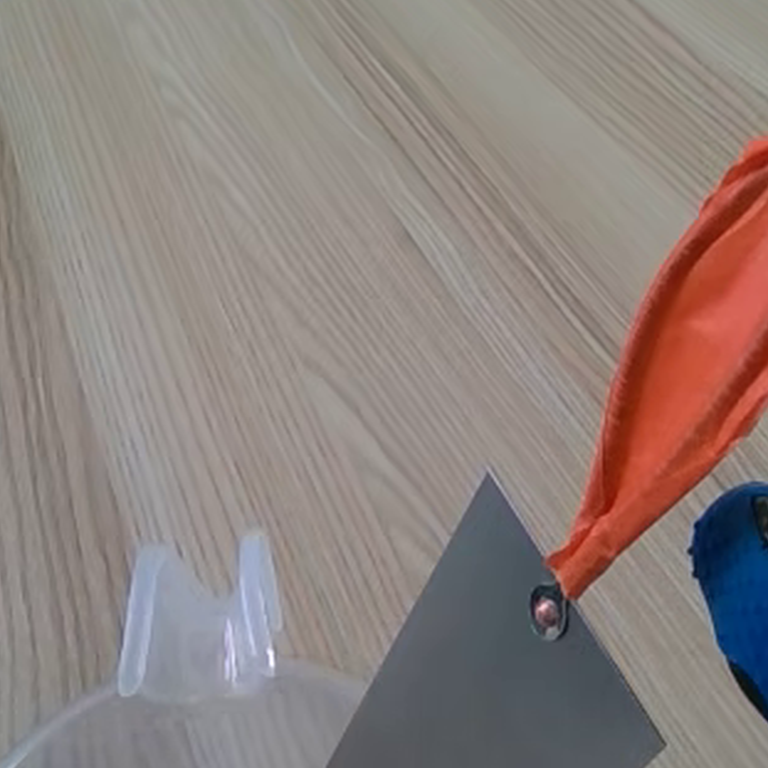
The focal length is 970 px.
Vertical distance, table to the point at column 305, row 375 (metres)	0.000
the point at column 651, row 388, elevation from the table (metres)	0.173
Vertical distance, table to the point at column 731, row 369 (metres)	0.180
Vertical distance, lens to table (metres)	0.253
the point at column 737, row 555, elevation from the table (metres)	0.167
